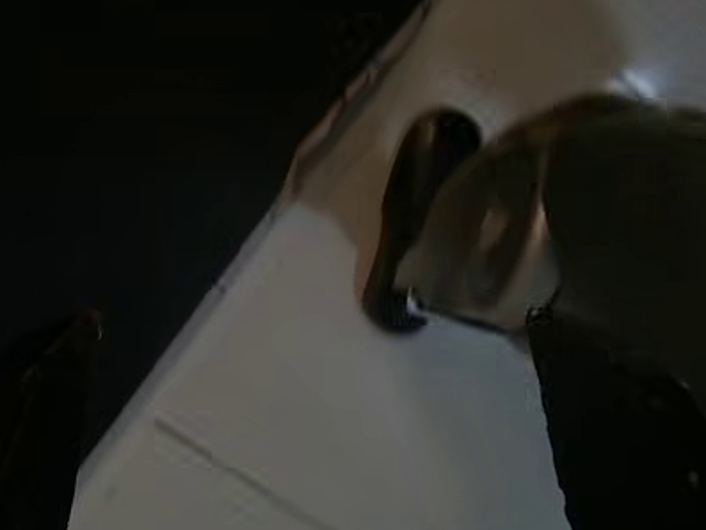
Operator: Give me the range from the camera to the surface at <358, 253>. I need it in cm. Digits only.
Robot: 56.8
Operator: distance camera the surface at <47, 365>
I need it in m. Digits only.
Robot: 0.083
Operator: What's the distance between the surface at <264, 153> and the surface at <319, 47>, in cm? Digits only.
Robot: 7.9
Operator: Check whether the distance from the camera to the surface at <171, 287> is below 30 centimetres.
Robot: No
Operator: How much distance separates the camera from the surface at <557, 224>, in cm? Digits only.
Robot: 20.7
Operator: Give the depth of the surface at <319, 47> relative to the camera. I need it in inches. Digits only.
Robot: 18.5
